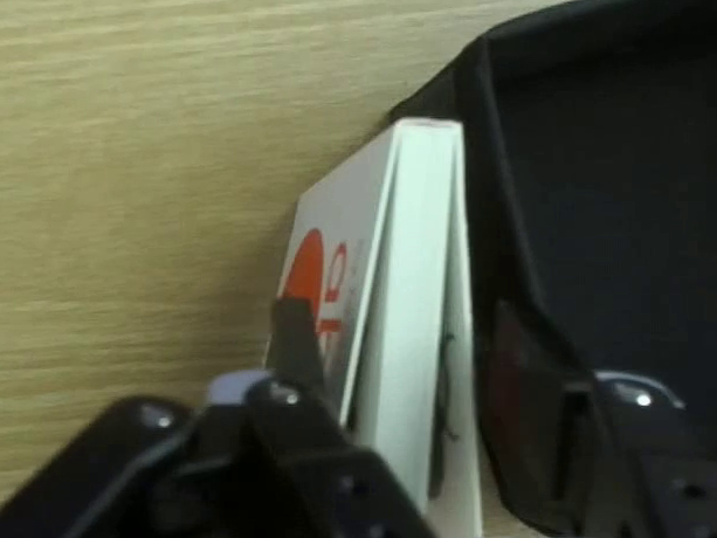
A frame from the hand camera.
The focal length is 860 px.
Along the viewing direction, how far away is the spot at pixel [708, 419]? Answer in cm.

28.8 centimeters

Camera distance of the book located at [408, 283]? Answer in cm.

16.9 centimeters

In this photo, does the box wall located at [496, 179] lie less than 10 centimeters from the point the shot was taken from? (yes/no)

no

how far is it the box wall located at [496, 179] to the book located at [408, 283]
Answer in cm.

3.9 centimeters

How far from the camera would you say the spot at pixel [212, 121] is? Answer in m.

0.262 meters

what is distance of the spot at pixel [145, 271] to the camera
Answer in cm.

25.5 centimeters

